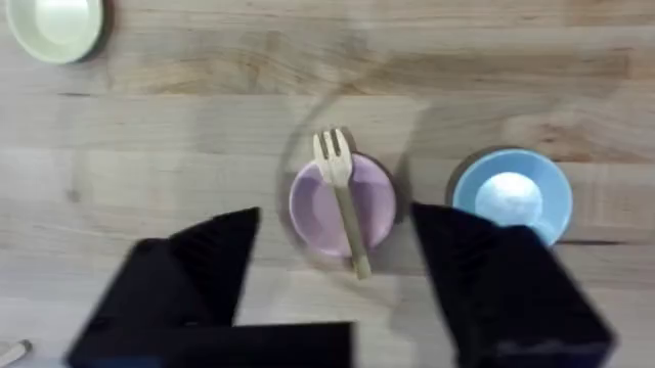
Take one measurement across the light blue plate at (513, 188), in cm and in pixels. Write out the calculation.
Actual span ≈ 7.5 cm
Opposite edges: (467, 168), (571, 211)
Span in pixels = √((571 − 467)² + (211 − 168)²) = 113 px
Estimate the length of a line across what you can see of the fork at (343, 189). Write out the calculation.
Actual span ≈ 11.0 cm
Opposite edges: (324, 130), (370, 266)
Span in pixels = √((370 − 324)² + (266 − 130)²) = 144 px
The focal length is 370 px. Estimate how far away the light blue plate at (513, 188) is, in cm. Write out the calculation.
Distance = focal length × actual span ÷ span in pixels = 370 × 7.5 ÷ 113 = 24.6 cm
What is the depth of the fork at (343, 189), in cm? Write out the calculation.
Distance = focal length × actual span ÷ span in pixels = 370 × 11.0 ÷ 144 = 28.3 cm
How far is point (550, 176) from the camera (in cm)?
25.5
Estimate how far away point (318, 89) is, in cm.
27.5
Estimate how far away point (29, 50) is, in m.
0.29
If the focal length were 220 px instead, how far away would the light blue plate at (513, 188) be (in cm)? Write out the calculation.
Distance = focal length × actual span ÷ span in pixels = 220 × 7.5 ÷ 113 = 14.6 cm
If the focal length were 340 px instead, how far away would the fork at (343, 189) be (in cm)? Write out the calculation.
Distance = focal length × actual span ÷ span in pixels = 340 × 11.0 ÷ 144 = 26.0 cm
